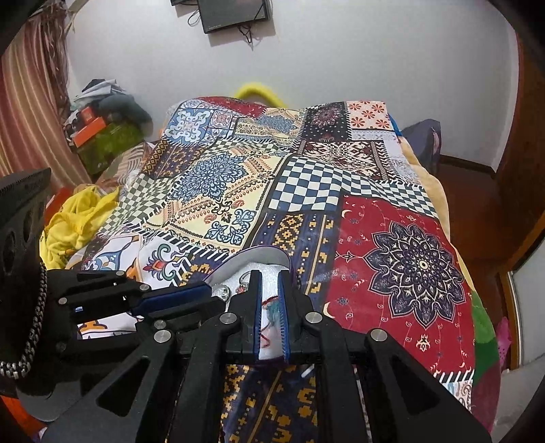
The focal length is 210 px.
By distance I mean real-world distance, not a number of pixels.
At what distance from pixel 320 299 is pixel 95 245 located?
42.0 centimetres

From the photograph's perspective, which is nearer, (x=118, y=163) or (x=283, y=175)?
(x=283, y=175)

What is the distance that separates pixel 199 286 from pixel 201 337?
0.07 m

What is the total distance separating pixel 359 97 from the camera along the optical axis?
1.05 metres

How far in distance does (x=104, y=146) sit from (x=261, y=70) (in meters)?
1.22

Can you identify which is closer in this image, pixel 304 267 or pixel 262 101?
pixel 304 267

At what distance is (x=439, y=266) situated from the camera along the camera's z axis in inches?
6.07

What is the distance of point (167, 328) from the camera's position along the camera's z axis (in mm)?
96

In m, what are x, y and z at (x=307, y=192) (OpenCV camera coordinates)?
(0.054, -0.043, 0.269)

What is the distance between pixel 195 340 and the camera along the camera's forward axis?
0.223ft

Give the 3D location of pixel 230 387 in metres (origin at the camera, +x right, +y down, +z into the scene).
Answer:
(-0.027, 0.125, 0.125)

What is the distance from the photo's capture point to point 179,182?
341mm

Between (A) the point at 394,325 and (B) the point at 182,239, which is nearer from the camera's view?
(A) the point at 394,325

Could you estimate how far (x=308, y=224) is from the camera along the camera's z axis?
8.84 inches

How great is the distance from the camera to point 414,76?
0.80 metres

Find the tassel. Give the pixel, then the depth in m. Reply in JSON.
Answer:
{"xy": [272, 312], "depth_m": 0.147}

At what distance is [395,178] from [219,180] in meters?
0.30

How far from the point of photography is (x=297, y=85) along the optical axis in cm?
108.5

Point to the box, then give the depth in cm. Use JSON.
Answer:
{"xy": [258, 254], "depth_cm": 18.4}

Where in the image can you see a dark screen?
(233, 13)
